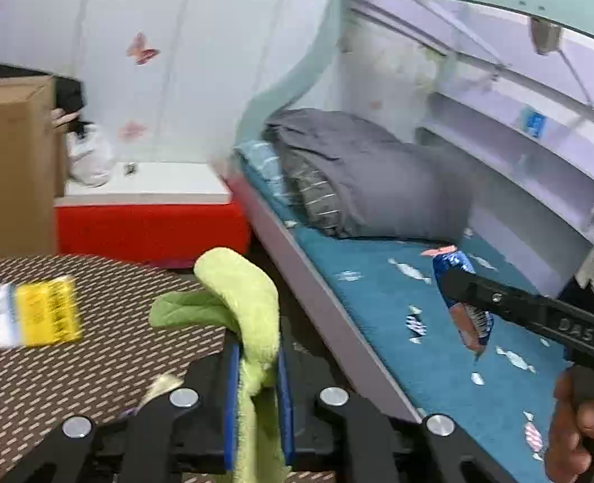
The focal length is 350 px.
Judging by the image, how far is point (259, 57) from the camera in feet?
4.445

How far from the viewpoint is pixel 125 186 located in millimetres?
1157

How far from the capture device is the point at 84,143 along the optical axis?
103.0 cm

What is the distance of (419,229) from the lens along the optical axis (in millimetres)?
1352

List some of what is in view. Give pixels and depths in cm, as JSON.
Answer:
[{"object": "white plastic bag", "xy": [91, 155], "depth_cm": 105.3}, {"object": "grey quilt", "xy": [364, 176], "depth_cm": 120.1}, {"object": "light green cloth", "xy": [251, 318], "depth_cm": 11.1}, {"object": "teal sheet", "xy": [420, 318], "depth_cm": 97.9}]

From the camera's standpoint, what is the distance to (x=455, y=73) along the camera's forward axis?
5.792 ft

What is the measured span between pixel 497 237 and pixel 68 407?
1.925 m

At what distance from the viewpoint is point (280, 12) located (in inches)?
49.76

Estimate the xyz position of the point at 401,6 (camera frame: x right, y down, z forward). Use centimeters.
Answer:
(56.7, -117.6, 140.6)

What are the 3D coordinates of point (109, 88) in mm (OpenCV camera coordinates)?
(-729, -617, 1135)

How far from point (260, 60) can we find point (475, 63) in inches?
49.72

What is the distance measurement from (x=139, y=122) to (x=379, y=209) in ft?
3.350

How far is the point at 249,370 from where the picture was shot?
0.326 feet

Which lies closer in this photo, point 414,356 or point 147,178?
point 414,356

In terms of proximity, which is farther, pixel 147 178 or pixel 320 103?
pixel 320 103

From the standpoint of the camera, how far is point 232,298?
0.391 feet

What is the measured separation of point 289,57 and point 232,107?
0.355 m

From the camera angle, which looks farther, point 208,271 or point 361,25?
point 361,25
